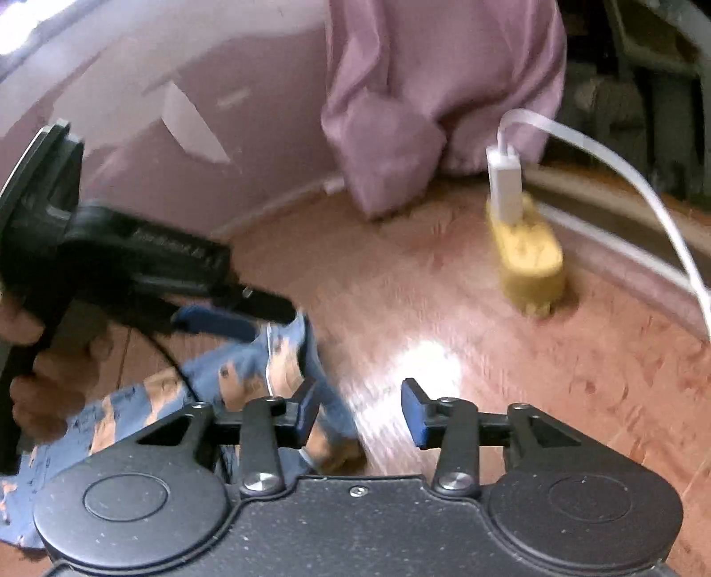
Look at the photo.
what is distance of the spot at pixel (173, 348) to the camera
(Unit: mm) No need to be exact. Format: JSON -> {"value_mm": 331}
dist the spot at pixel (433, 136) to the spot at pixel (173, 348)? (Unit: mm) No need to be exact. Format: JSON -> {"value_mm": 419}
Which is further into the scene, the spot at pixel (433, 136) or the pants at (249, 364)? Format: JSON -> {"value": "spot at pixel (433, 136)"}
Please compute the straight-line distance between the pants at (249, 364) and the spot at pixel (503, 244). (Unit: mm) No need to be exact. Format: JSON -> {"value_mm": 230}
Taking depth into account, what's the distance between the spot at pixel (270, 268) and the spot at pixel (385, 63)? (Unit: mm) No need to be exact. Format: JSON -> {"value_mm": 335}
